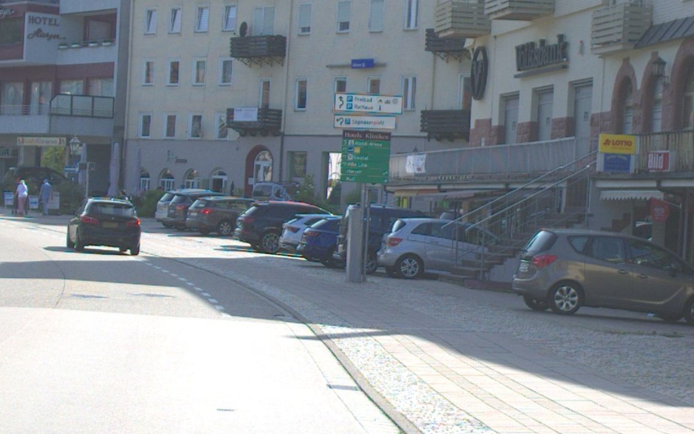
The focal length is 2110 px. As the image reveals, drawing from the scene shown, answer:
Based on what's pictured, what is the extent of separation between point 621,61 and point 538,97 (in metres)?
8.96

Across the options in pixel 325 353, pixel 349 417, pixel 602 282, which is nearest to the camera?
pixel 349 417

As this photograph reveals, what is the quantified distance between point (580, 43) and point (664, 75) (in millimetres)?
7581

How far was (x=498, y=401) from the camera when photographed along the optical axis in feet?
65.2

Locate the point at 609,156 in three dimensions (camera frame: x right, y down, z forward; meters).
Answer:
(6.41, -1.47, 51.63)

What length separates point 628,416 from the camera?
18.4m

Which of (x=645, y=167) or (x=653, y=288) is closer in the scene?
(x=653, y=288)

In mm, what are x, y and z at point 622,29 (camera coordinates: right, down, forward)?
(7391, -4994, 56887)

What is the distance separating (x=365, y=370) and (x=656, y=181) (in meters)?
23.6

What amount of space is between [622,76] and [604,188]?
699 cm

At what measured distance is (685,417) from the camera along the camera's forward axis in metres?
18.4

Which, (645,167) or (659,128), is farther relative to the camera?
(659,128)

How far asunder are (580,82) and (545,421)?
1764 inches

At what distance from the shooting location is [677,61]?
52.1 meters

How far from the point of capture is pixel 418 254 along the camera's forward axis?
52405 millimetres

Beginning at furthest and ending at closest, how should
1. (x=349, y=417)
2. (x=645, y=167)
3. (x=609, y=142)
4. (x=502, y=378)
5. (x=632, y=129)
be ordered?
1. (x=632, y=129)
2. (x=609, y=142)
3. (x=645, y=167)
4. (x=502, y=378)
5. (x=349, y=417)

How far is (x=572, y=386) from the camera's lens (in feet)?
71.0

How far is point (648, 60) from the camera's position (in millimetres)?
55483

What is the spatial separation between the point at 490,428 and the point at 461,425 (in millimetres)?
272

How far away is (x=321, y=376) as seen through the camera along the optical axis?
2216cm

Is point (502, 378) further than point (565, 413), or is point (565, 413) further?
point (502, 378)

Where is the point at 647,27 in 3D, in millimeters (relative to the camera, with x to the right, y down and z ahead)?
(7710, -4832, 54444)

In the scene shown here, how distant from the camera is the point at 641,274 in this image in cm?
3881
